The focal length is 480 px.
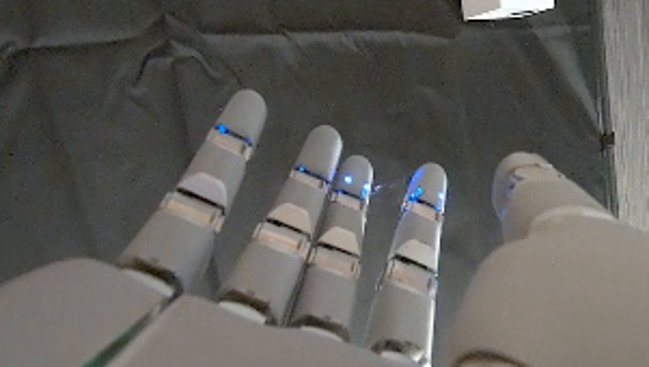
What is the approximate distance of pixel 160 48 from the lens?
457mm

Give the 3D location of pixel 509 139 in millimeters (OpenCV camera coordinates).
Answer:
(301, -64, 750)

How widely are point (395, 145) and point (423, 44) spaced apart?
141 millimetres

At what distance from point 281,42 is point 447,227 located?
328 millimetres

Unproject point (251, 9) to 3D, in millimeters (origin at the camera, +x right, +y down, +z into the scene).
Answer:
(-73, -163, 508)

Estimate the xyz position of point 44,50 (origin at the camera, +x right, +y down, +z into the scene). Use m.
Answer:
(-0.222, -0.096, 0.408)

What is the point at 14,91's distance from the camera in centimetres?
39.6

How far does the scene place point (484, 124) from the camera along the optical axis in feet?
2.345

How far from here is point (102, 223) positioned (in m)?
0.428

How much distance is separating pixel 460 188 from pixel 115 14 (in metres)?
0.474

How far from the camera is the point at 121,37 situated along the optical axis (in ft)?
1.441

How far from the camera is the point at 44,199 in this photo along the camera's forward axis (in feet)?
1.329

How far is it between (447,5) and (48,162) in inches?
20.80

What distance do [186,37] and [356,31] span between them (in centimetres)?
21.0

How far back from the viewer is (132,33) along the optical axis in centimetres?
44.4

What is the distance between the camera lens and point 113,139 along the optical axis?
0.434 meters

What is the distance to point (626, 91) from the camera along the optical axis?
5.184 ft
